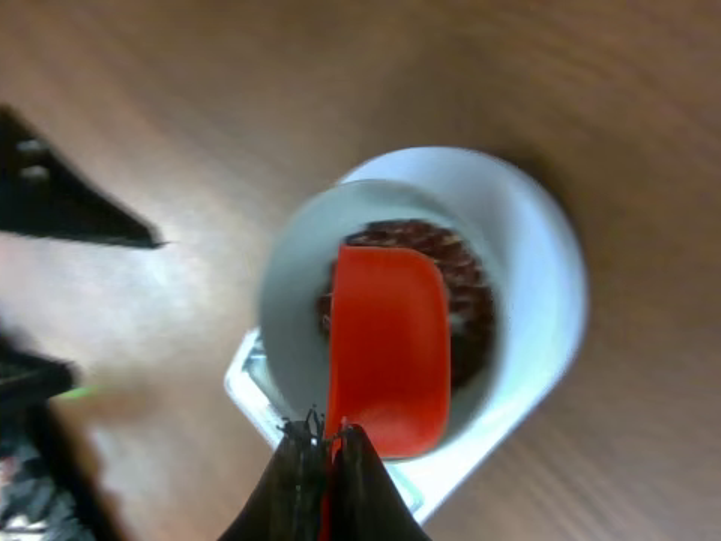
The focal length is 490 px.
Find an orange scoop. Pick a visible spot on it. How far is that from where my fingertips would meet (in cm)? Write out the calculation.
Where the fingertips would meet: at (332, 448), depth ~ 9.5 cm
Orange scoop: at (389, 392), depth ~ 11.5 cm
Ahead = object depth - fingertip depth = 11.5 - 9.5 = 2.0 cm
Right of the fingertips ~ 1.3 cm
Down from the fingertips ~ -0.6 cm
Straight-line distance = sqrt(ahead**2 + right**2 + down**2) = sqrt(2.0**2 + 1.3**2 + (-0.6)**2) = 2.5 cm
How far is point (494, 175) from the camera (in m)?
0.226
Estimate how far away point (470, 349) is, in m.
0.219
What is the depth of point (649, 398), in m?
0.226
